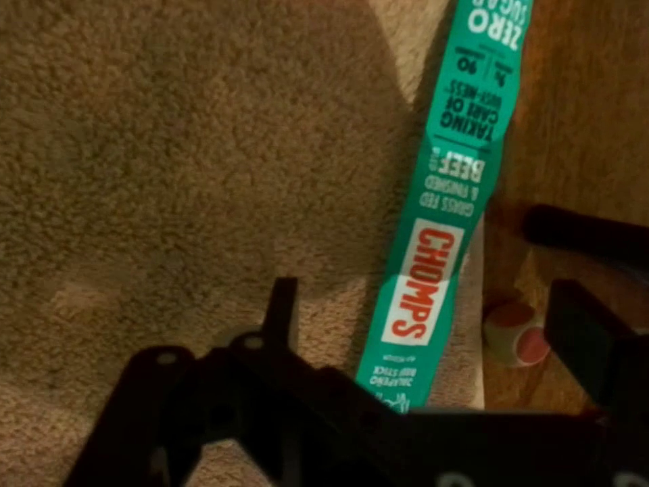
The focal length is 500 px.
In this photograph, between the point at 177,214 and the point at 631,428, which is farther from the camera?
the point at 177,214

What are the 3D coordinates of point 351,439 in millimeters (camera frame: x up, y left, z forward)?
(-32, -4, 80)

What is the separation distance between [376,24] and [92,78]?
91mm

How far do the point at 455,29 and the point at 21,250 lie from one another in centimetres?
15.4

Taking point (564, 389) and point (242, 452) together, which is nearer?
point (242, 452)

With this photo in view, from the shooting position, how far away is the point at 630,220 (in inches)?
8.75

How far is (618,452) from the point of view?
74 millimetres

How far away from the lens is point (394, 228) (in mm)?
184

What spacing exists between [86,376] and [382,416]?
119 mm

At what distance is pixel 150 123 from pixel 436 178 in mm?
94

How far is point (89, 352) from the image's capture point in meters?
0.162

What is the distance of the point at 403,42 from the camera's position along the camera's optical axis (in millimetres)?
170

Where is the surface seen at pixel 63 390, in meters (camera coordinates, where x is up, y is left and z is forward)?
(-0.048, 0.085, 0.163)

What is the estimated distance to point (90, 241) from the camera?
0.155 metres

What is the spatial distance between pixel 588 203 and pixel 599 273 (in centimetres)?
3.5

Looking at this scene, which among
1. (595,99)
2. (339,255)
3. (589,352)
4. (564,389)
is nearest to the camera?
(589,352)

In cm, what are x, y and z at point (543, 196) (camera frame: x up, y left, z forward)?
(1.9, -9.0, 20.4)

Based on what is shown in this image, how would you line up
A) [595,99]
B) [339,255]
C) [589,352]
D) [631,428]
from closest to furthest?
1. [631,428]
2. [589,352]
3. [339,255]
4. [595,99]

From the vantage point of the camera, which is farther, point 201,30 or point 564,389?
point 564,389

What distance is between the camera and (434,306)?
182 mm

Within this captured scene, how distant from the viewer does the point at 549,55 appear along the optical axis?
0.192 metres

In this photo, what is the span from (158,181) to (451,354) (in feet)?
0.441

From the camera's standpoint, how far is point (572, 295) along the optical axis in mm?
144
